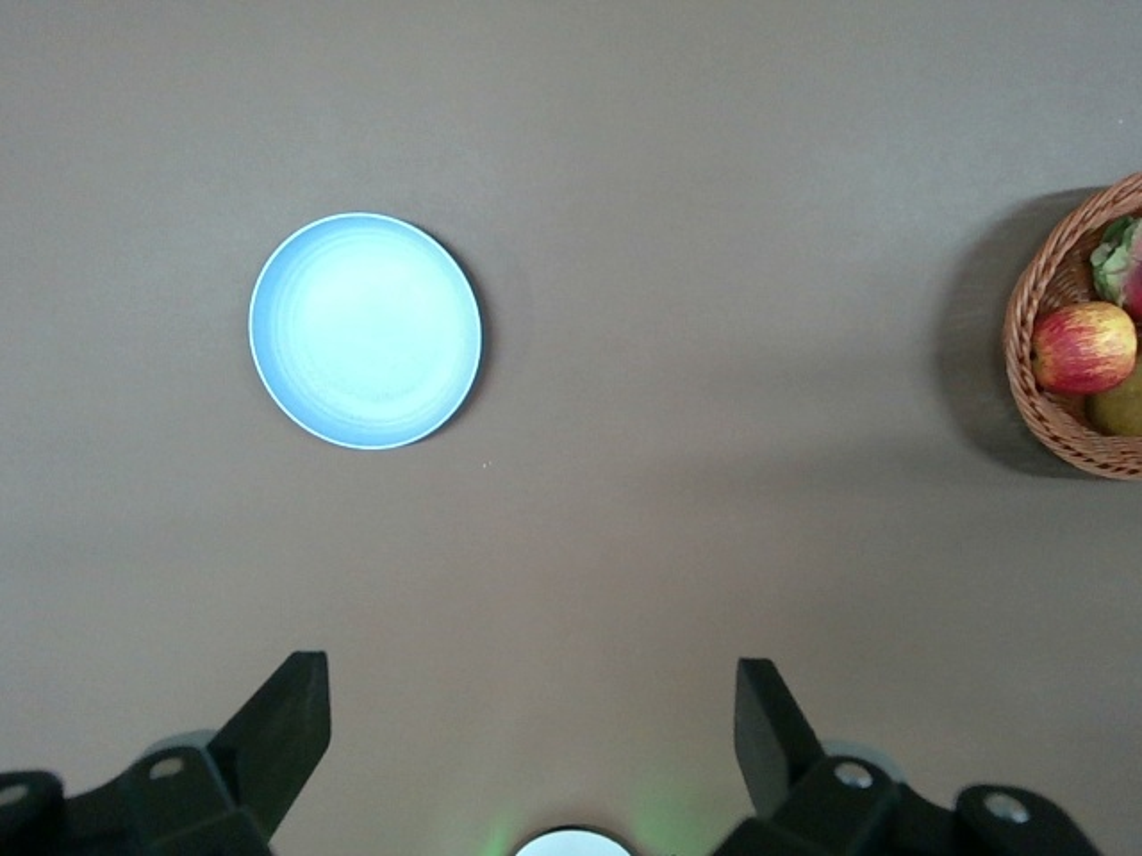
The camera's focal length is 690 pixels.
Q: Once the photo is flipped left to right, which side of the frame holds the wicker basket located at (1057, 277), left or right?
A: Left.
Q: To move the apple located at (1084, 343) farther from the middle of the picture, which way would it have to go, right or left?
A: Right.
